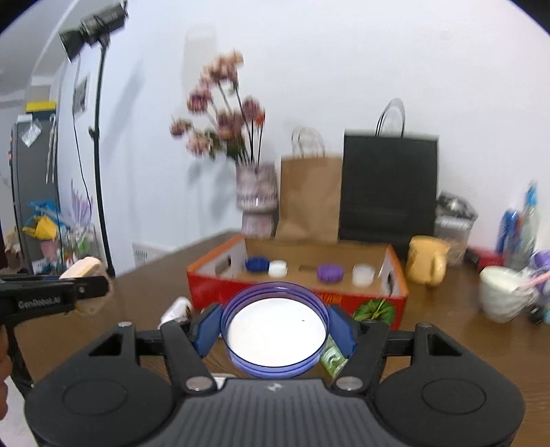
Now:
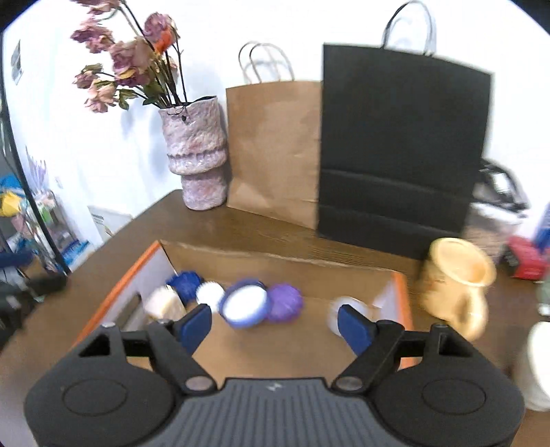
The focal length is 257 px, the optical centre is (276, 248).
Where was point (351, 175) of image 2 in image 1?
[359, 210]
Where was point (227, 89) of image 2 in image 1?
[282, 160]
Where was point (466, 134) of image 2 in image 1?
[424, 177]
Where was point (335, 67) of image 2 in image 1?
[350, 147]
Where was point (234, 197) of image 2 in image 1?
[281, 232]
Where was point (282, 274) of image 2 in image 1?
[321, 254]
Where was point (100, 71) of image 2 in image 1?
[191, 127]
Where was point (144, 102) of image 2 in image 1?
[227, 156]
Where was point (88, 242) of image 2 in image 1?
hidden
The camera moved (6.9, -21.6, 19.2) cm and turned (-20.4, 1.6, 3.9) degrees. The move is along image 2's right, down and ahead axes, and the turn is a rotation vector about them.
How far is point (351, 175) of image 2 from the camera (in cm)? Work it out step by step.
Match in image 1: (359, 210)
Lens distortion: small
With the camera's turn undone = (359, 210) rotated by (20.4, -1.6, -3.9) degrees = (355, 101)
Shift in y = 101 - 175 = -74 px
Pixels from centre = 101 - 248 = -147 px
Depth = (focal length × move down - pixels from centre × move ahead) / shift = (257 × (-21.6) - (-147) × 19.2) / (-74) = (-5551.2 - (-2822.4)) / (-74) = -2728.8 / (-74) = 36.9 cm
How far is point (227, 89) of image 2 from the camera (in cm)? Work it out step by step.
Match in image 1: (282, 160)
Lens distortion: too large to triangulate
Depth by eye ≈ 43.7 cm
